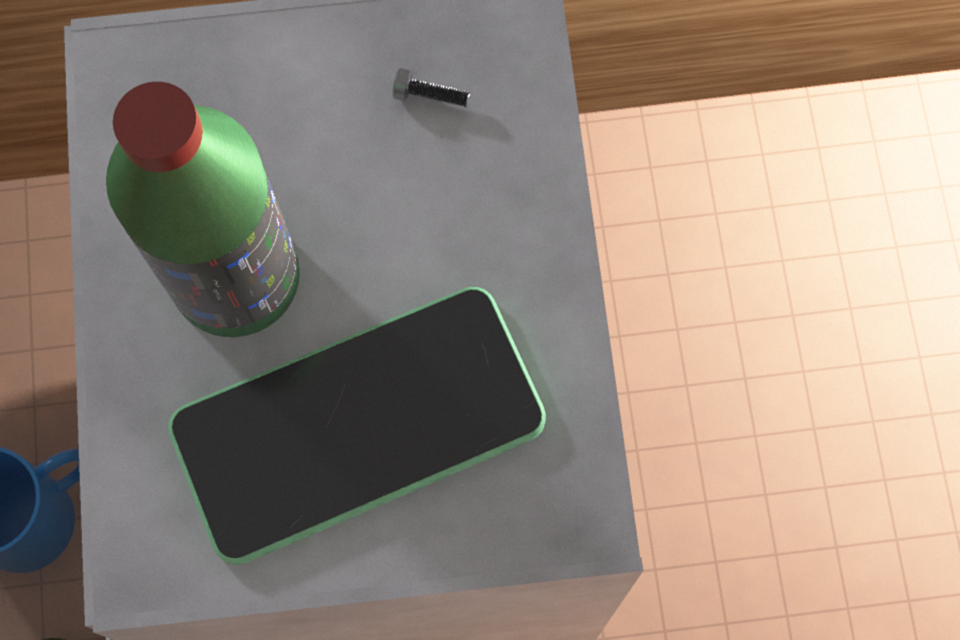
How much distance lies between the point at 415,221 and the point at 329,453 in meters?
0.12

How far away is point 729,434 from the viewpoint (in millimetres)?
1300

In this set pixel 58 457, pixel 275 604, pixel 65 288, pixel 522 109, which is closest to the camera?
pixel 275 604

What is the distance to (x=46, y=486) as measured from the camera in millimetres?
1214

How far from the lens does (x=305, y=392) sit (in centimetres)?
69.6

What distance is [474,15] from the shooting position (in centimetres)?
75.8

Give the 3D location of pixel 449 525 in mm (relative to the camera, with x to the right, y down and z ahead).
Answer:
(-14, 91, 686)

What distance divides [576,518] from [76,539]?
2.328 feet

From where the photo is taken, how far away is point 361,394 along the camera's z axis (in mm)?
695

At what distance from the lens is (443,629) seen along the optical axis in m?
0.83

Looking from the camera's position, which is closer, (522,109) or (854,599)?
(522,109)

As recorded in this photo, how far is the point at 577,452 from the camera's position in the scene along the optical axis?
0.69 m

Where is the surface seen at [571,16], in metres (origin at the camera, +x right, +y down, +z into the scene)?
(0.090, -0.297, 1.513)

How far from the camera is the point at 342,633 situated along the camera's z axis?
2.605 ft

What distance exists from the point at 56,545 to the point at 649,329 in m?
0.53

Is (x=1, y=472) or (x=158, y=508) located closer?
(x=158, y=508)

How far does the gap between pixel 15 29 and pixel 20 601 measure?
0.52 m
